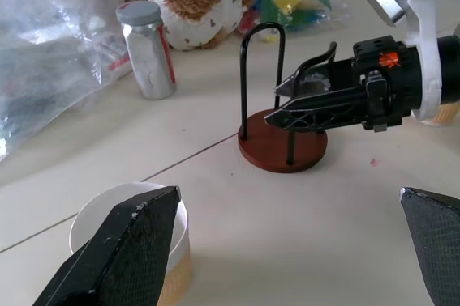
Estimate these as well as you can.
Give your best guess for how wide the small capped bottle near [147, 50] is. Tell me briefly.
I'd estimate 4.7 centimeters.
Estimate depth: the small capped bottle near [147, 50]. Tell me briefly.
Depth: 36.6 centimeters.
